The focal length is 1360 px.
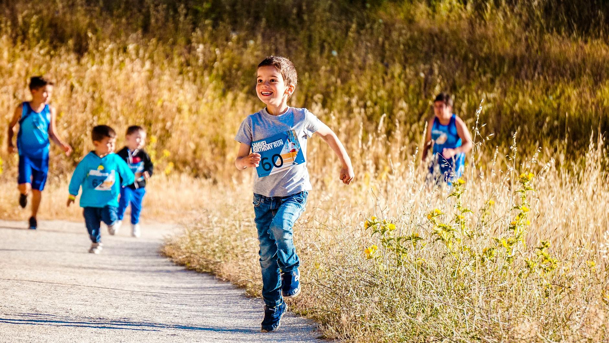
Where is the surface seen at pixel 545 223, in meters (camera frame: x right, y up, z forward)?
(1.78, -0.39, 10.06)

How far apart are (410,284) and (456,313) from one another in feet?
2.97

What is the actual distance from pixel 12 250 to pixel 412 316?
8.09 meters

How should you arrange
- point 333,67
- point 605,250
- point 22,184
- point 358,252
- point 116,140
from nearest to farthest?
point 605,250 < point 358,252 < point 22,184 < point 116,140 < point 333,67

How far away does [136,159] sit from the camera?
1806 centimetres

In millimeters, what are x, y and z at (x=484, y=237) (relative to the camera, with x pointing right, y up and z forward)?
(1151, -422, 8711)

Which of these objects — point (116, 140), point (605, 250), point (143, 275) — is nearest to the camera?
point (605, 250)

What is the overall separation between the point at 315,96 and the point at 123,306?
21.1m

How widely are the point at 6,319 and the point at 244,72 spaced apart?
26821 millimetres

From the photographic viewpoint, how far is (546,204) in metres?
11.2

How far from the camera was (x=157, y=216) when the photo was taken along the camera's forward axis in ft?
73.6

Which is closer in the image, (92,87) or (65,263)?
(65,263)

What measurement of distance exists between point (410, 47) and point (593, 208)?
76.9ft

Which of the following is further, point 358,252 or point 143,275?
point 143,275

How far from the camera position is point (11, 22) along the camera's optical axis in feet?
111

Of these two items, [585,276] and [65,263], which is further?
[65,263]

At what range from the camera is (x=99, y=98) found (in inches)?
1183

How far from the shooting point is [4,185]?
23031 mm

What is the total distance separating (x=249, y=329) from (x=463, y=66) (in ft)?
76.9

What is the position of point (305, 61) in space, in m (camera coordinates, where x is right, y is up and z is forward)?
(0.02, 2.90, 35.78)

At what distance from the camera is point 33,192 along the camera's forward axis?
17.9 m

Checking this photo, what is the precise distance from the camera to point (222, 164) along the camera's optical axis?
1177 inches

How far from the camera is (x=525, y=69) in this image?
2883cm
